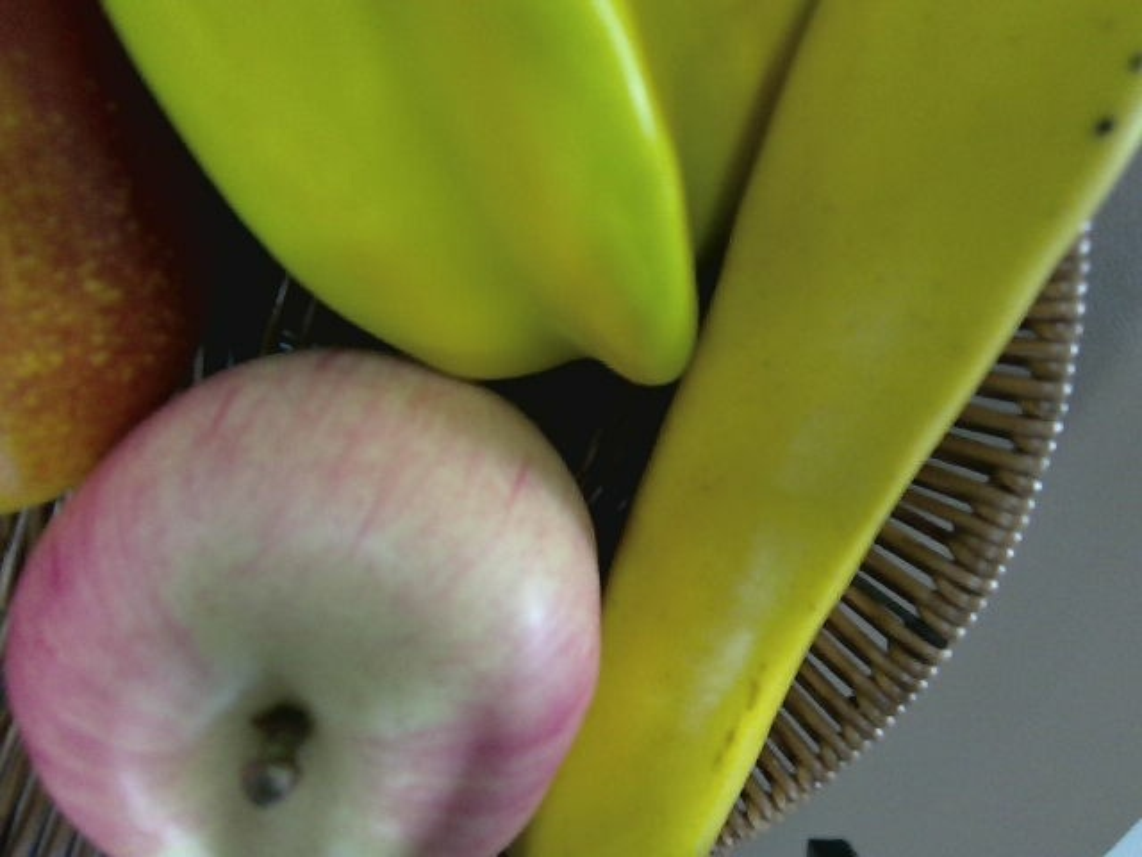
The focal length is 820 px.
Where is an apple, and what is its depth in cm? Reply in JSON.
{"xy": [304, 632], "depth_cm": 9.3}
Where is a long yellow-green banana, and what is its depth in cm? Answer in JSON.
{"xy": [950, 138], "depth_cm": 7.8}
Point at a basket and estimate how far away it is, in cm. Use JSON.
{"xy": [930, 572], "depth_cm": 14.2}
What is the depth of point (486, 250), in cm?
8.8
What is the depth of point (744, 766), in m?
0.12
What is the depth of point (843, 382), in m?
0.09
